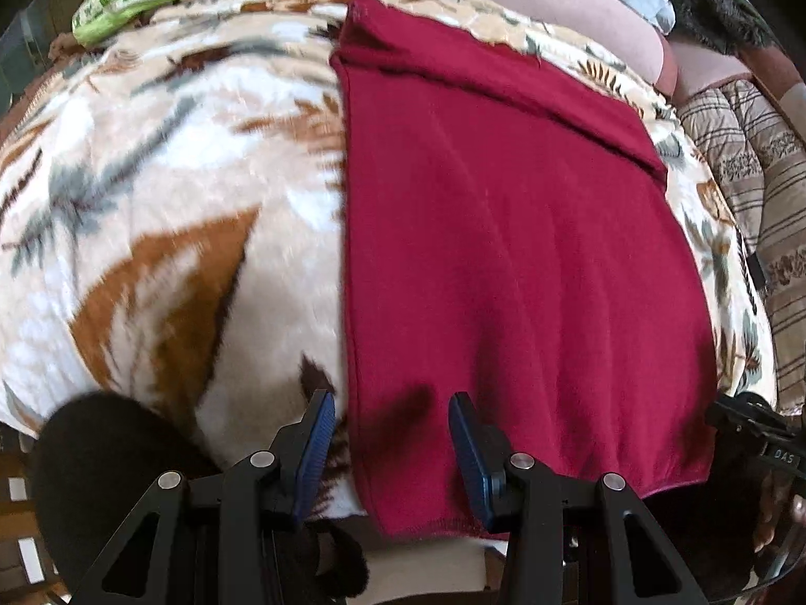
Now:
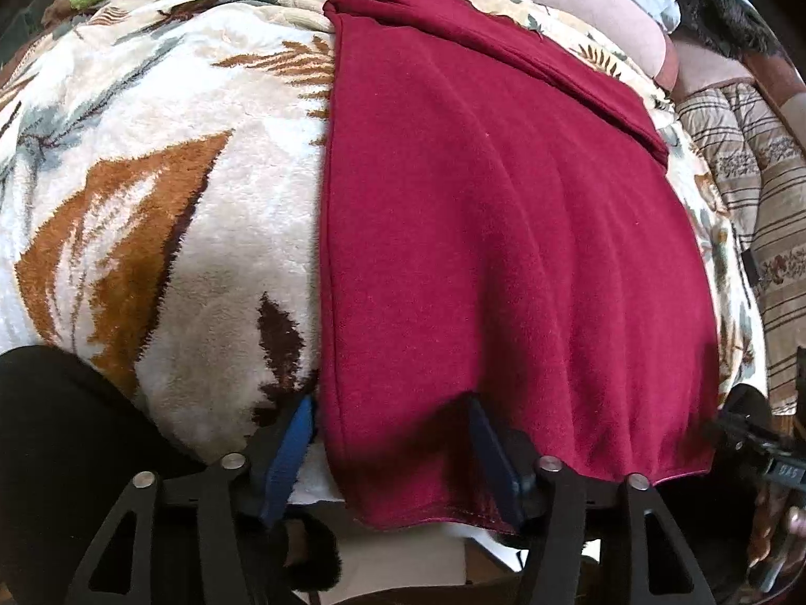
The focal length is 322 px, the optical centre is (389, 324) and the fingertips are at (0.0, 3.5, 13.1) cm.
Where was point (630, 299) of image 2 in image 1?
[619, 334]
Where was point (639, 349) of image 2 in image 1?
[628, 377]
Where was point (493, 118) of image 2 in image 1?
[491, 174]
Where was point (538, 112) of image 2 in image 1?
[536, 156]
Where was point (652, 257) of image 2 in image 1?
[645, 287]
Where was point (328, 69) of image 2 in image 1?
[340, 133]
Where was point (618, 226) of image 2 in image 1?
[610, 263]
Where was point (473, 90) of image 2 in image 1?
[473, 144]
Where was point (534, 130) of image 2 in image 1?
[531, 178]
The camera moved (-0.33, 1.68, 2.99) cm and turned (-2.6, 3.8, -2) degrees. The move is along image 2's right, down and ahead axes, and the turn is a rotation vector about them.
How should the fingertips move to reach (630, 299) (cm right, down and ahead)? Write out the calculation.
Match in image 1: (619, 334)
Lens distortion: too large to triangulate
Depth ≈ 14.4 cm
Right of the camera ≈ 13.6 cm
Down from the camera ≈ -1.4 cm
From the fingertips = (right, down, depth) − fingertips = (13.6, -1.4, 14.4) − (0.0, 3.5, 13.1) = (13.6, -4.9, 1.3) cm
Is that point where the fingertips would close? no
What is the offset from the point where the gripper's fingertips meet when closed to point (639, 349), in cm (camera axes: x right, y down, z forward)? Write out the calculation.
Match in image 1: (628, 377)
Lens distortion: too large to triangulate
Depth ≈ 14.0 cm
Right of the camera ≈ 14.0 cm
Down from the camera ≈ 1.4 cm
From the fingertips = (right, down, depth) − fingertips = (14.0, 1.4, 14.0) − (0.0, 3.5, 13.1) = (14.0, -2.1, 0.9) cm
Is that point where the fingertips would close? no
